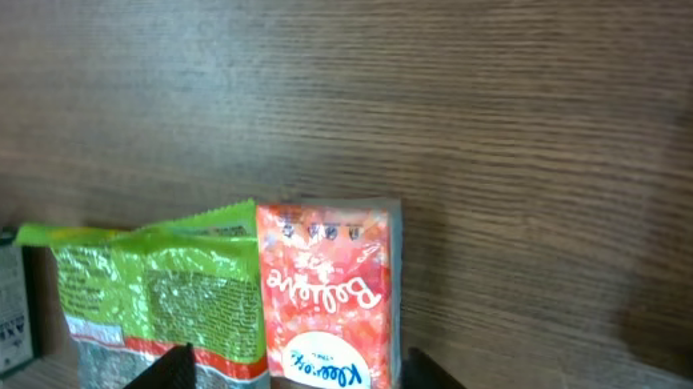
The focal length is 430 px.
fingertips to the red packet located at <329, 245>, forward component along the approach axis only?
Around 0.061 meters to go.
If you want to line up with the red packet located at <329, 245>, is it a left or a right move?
Right.
